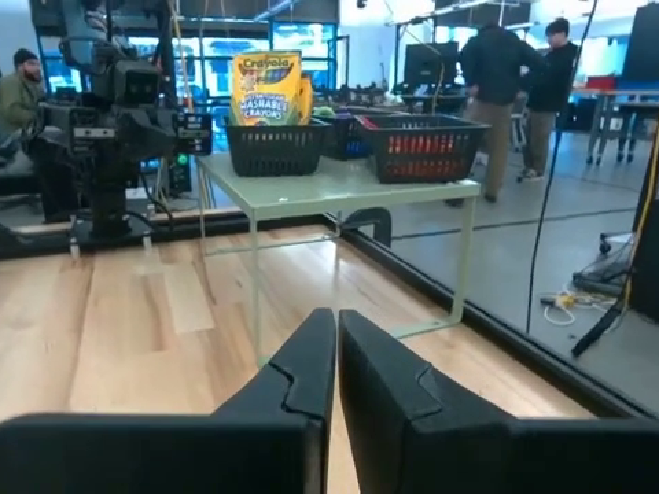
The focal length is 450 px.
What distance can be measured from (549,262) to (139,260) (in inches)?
111.39

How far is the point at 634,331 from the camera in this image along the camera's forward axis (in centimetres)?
212.4

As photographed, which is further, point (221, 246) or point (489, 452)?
point (221, 246)

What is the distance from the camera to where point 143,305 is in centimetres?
51.0

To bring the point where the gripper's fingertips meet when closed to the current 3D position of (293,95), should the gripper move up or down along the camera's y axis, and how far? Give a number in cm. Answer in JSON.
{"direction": "up", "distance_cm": 17.8}

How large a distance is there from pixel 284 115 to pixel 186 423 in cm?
46.0

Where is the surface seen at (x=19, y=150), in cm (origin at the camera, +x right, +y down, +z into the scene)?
(-77.9, -24.4, 105.9)

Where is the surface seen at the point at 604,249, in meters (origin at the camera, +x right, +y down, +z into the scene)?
(1.829, 0.013, 3.075)

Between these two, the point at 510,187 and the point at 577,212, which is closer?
the point at 577,212

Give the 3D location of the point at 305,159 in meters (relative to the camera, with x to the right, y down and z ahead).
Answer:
(-0.026, -0.092, 0.469)

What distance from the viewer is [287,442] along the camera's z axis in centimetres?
3.3

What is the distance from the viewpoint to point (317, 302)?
20.84 inches

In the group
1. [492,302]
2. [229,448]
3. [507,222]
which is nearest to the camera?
[229,448]

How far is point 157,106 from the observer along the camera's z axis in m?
0.574

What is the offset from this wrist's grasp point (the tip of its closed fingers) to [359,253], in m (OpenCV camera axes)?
(0.041, -0.010, 0.576)

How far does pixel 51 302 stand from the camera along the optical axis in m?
0.511

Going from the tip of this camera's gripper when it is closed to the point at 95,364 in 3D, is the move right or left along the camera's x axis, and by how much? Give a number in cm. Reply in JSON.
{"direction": "left", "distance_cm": 22.3}

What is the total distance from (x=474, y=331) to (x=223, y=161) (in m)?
0.352

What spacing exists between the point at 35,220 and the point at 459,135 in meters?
0.989

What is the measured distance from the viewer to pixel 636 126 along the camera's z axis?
14.171 ft

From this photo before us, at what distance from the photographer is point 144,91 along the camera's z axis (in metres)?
0.551

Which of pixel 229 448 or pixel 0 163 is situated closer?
pixel 229 448

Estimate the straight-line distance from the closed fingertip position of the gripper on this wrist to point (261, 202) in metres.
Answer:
0.269

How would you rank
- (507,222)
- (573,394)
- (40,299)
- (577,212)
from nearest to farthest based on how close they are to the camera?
(573,394)
(40,299)
(507,222)
(577,212)

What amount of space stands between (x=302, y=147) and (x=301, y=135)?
0.013 metres

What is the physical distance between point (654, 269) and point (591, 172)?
3107 millimetres

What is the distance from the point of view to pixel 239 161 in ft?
1.478
